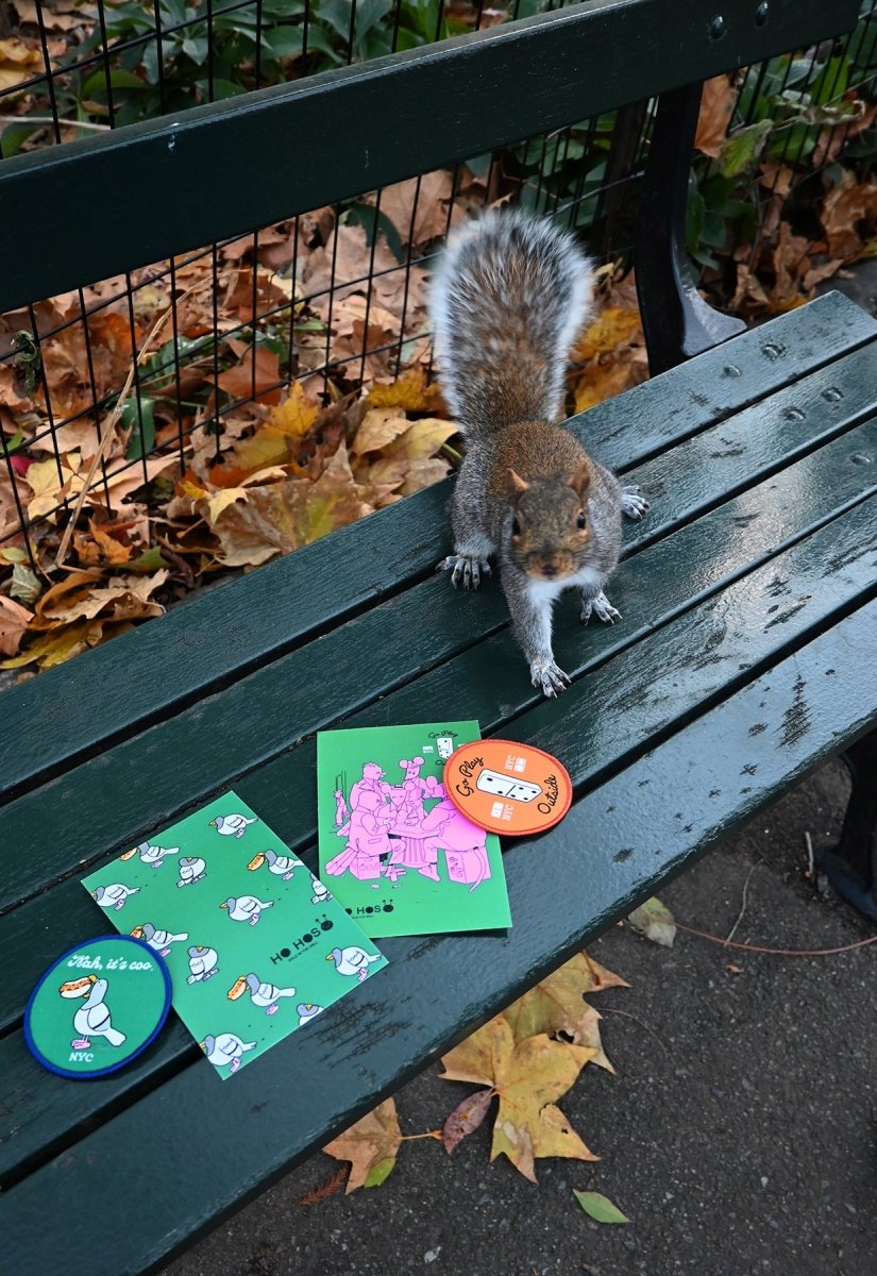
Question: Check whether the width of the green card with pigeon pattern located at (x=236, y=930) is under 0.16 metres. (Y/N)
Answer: Y.

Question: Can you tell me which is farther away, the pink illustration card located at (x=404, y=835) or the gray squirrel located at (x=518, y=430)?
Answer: The more distant is the gray squirrel.

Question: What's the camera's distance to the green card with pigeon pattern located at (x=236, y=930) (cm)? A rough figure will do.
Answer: It's 101 centimetres away.

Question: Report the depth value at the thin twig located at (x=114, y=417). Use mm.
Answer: Looks like 1498 millimetres.

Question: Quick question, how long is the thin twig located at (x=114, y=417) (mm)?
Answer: Estimated 273 millimetres.

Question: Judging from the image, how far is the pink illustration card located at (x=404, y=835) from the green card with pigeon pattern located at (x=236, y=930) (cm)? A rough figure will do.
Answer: Estimated: 12 centimetres.

